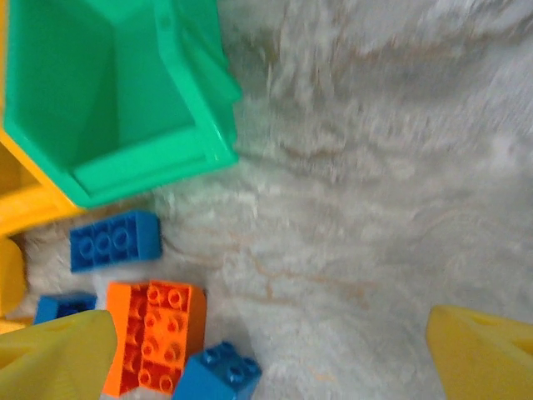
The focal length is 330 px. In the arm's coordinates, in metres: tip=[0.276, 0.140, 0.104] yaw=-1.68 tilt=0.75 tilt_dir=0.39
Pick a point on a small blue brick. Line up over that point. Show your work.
Small blue brick: at (218, 371)
Going straight down, the gripper lands at: (340, 295)
Error right in the image ≈ -0.060 m
Error up in the image ≈ -0.037 m
Image right, in the arm's axes = (cos(yaw), sin(yaw)) = (cos(-1.68), sin(-1.68)) = (-0.109, -0.994)
Image up, in the arm's axes = (-sin(yaw), cos(yaw)) = (0.994, -0.109)
Move = error right × image right + error up × image up = -0.060 × (-0.109, -0.994) + (-0.037) × (0.994, -0.109) = (-0.030, 0.064) m
New position = tip + move = (0.276, 0.140) + (-0.030, 0.064) = (0.246, 0.204) m
Distance to move = √((-0.030)² + 0.064²) = 0.071 m
Already lined up (within 0.02 m)? 0.071 ≥ 0.02, so no
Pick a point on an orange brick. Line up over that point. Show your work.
Orange brick: at (156, 333)
Going straight down, the gripper lands at: (340, 295)
Error right in the image ≈ -0.107 m
Error up in the image ≈ -0.023 m
Image right, in the arm's axes = (cos(yaw), sin(yaw)) = (cos(-1.68), sin(-1.68)) = (-0.109, -0.994)
Image up, in the arm's axes = (-sin(yaw), cos(yaw)) = (0.994, -0.109)
Move = error right × image right + error up × image up = -0.107 × (-0.109, -0.994) + (-0.023) × (0.994, -0.109) = (-0.011, 0.109) m
New position = tip + move = (0.276, 0.140) + (-0.011, 0.109) = (0.265, 0.249) m
Distance to move = √((-0.011)² + 0.109²) = 0.110 m
Already lined up (within 0.02 m)? 0.110 ≥ 0.02, so no
